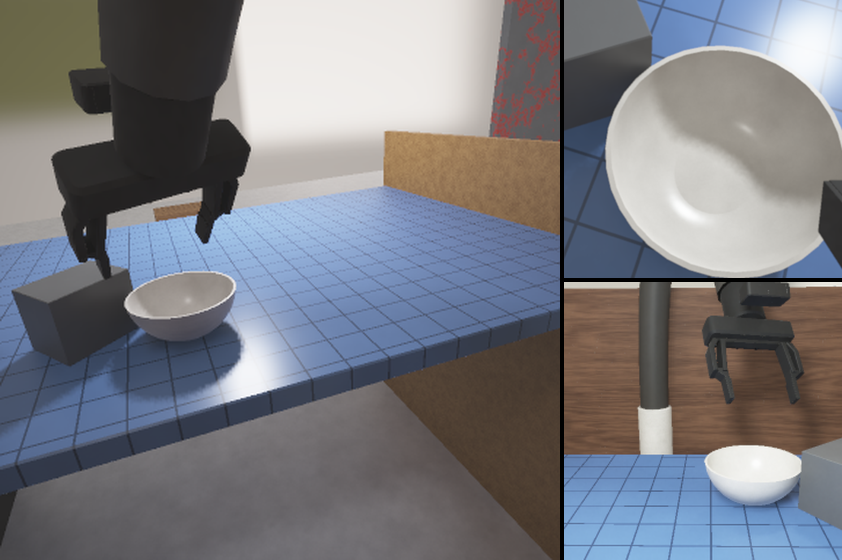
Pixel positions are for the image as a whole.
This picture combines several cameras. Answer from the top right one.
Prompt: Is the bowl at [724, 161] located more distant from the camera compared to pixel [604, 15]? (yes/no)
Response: Yes

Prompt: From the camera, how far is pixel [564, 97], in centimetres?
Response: 23.9 centimetres

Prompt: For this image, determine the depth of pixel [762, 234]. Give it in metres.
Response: 0.255 metres

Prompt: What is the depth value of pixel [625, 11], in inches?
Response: 8.7 inches

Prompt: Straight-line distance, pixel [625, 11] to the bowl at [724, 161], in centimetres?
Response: 11.9 centimetres

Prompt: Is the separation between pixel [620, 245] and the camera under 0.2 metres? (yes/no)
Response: No

